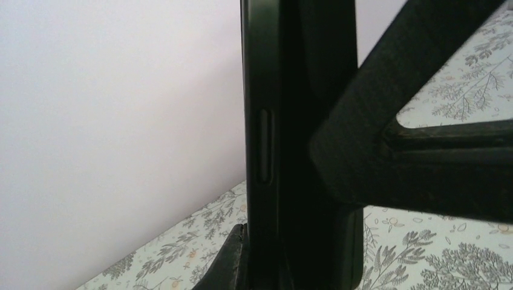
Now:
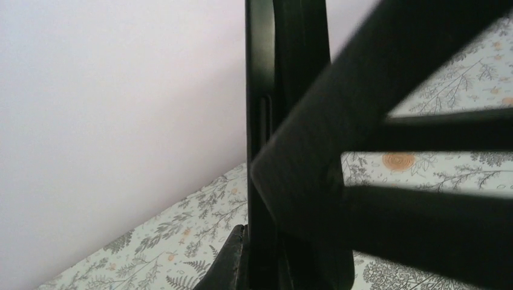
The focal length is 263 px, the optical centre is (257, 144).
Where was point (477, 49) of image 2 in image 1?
[503, 45]
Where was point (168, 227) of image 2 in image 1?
[172, 249]
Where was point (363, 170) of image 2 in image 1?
hidden
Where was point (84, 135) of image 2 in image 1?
[78, 151]
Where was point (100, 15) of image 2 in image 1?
[91, 19]
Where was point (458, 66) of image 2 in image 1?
[484, 63]
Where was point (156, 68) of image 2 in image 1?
[155, 76]
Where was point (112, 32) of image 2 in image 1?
[105, 38]
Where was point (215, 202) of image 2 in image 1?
[222, 220]
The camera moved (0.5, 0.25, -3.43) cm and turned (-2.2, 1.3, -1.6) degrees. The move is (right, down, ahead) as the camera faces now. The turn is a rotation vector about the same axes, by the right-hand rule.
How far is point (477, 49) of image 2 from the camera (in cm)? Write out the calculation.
In image 1: (503, 45)
Lens distortion: small
Without the rotation = (503, 45) rotated by (2.2, -1.3, 1.6) degrees = (498, 42)
Disparity in x = 498 - 477 = 21 px
Pixels from centre = 498 - 257 = 241 px
Depth = (focal length * move right - pixels from centre * move ahead) / disparity = (263 * 0.5 - 241 * (-3.43)) / 21 = (131.5 - (-826.63)) / 21 = 958.13 / 21 = 45.6 cm
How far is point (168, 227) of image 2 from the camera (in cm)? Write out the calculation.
In image 1: (172, 249)
Lens distortion: small
Without the rotation = (172, 249) rotated by (2.2, -1.3, 1.6) degrees = (164, 236)
Disparity in y = 236 - 227 = 9 px, too small to triangulate
Estimated depth ~ 42.4 cm
